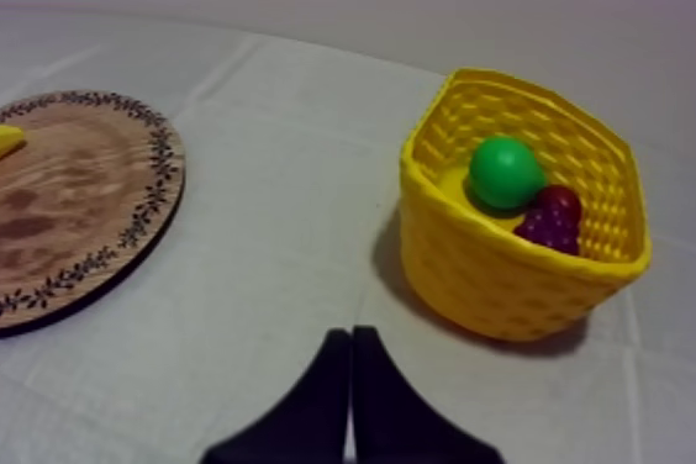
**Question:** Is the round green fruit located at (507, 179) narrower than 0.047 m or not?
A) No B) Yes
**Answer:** A) No

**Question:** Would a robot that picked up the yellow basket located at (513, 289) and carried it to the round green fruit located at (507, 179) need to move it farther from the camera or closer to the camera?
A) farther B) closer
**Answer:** A) farther

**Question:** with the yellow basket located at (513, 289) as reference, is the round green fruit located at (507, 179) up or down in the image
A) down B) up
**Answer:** B) up

